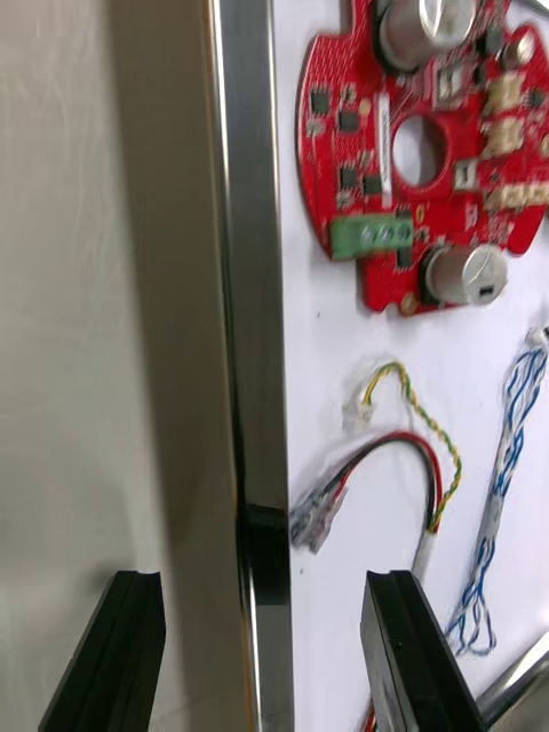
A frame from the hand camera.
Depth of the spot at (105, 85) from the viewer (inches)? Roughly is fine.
About 3in from the camera.
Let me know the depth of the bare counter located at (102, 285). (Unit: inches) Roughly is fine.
Depth: 4in.
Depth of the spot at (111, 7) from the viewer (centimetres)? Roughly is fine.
It's roughly 8cm from the lens.
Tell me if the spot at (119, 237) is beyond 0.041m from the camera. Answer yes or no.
Yes
